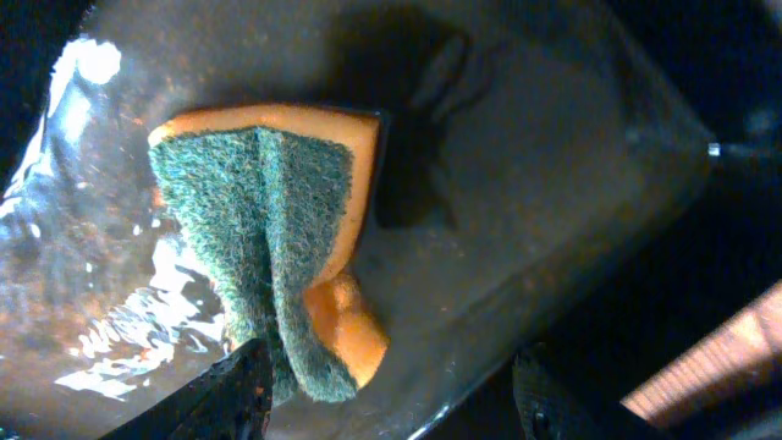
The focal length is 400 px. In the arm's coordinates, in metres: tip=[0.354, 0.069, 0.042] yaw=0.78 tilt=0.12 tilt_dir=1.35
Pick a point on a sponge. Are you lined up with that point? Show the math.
Sponge: pixel (262, 166)
Going straight down, the gripper lands at: (377, 263)
Error right in the image ~ -0.029 m
Error up in the image ~ 0.043 m
Image right, in the arm's axes = (cos(yaw), sin(yaw)) = (cos(0.78), sin(0.78)) = (0.711, 0.703)
Image up, in the arm's axes = (-sin(yaw), cos(yaw)) = (-0.703, 0.711)
Move = error right * image right + error up * image up = -0.029 * (0.711, 0.703) + 0.043 * (-0.703, 0.711) = (-0.051, 0.010) m
Goal = tip + move = (0.354, 0.069) + (-0.051, 0.010) = (0.303, 0.079) m
Length of the move = sqrt((-0.051)**2 + 0.010**2) = 0.052 m
Lined up (within 0.02 m)? 0.052 >= 0.02, so no
